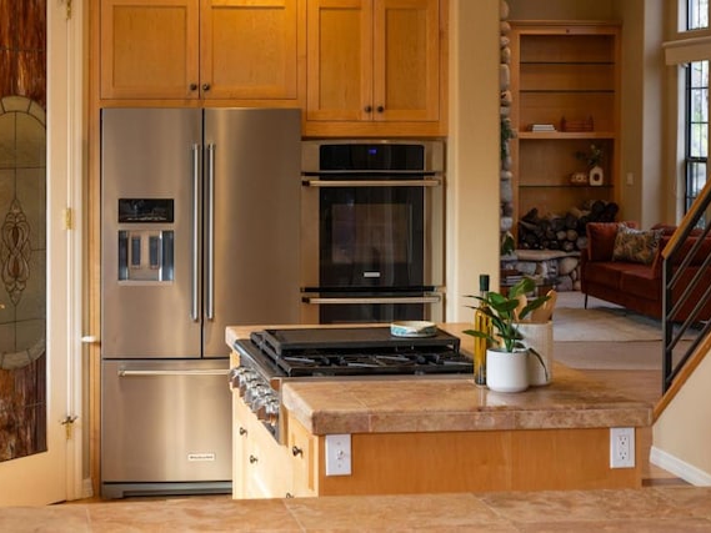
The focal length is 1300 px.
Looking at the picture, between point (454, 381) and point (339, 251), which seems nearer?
point (454, 381)

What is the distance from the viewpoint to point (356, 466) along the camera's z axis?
2973mm

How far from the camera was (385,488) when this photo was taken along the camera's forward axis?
118 inches

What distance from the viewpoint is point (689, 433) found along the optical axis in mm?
6136

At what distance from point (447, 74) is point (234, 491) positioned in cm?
221

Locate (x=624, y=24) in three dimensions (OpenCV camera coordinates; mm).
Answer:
(3058, -2759, 14819)

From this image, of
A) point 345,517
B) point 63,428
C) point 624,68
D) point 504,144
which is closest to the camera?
point 345,517

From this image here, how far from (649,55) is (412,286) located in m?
9.31

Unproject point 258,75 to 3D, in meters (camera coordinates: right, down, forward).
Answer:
(-0.43, -0.84, 5.72)

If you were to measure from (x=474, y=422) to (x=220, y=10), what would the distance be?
3.19 meters

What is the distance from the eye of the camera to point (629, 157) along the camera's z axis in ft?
48.1

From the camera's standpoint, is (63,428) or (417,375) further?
(63,428)

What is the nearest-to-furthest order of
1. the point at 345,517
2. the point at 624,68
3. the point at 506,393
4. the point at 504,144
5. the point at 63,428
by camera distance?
the point at 345,517, the point at 506,393, the point at 63,428, the point at 504,144, the point at 624,68

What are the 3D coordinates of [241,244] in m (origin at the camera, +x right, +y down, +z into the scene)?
(-0.49, -0.10, 5.65)

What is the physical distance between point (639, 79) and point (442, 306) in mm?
9340

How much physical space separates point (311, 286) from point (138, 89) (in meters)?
1.15

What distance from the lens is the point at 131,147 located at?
5579 mm

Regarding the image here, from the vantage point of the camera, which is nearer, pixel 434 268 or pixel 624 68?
pixel 434 268

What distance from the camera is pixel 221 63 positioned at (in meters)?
5.70

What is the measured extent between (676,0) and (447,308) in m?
9.49

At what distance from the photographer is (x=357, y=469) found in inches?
117

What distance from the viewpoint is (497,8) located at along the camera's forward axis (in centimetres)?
566

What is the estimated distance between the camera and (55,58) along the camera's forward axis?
544cm
